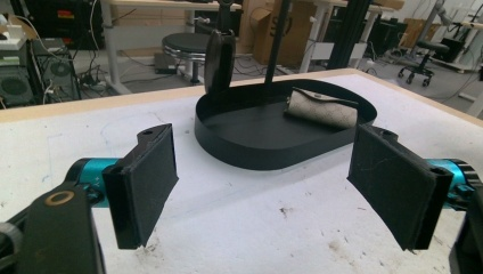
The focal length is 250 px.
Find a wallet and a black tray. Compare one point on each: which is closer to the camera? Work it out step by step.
Wallet: at (329, 111), depth ~ 37.2 cm
Black tray: at (259, 139), depth ~ 32.4 cm
Comparison: 32.4 < 37.2
Closer: black tray
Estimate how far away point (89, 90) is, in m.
1.626
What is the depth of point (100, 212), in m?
0.201
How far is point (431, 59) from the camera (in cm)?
384.7
